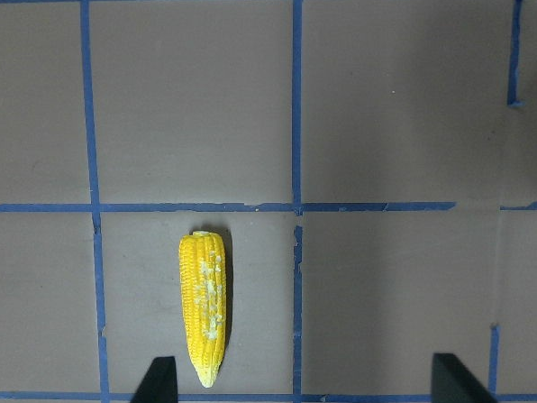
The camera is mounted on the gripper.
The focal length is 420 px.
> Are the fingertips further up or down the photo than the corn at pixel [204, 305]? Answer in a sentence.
In the photo, the fingertips appear further down.
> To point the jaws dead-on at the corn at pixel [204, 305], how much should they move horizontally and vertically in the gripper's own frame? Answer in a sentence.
Move the gripper 85 millimeters to the left and 74 millimeters down.
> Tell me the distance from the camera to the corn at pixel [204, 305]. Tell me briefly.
Looks like 458 millimeters.
